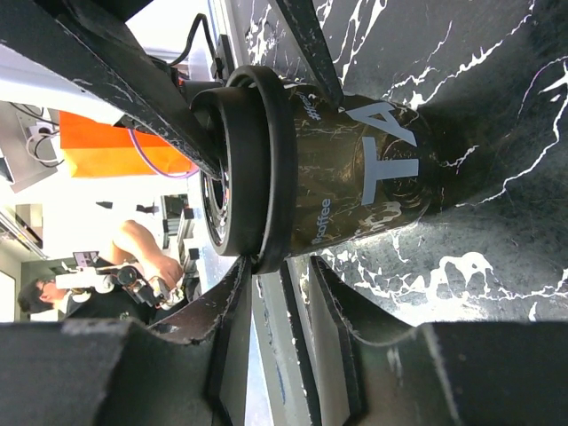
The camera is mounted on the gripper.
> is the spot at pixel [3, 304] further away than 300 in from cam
No
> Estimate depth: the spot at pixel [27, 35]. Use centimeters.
That's 9.4 cm.
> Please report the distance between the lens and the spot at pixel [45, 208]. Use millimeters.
The spot at pixel [45, 208] sits about 3159 mm away.
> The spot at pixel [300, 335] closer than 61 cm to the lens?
Yes
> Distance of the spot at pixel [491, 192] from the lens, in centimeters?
Looks like 14.7 cm.
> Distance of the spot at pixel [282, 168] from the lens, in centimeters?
Its depth is about 11.4 cm.
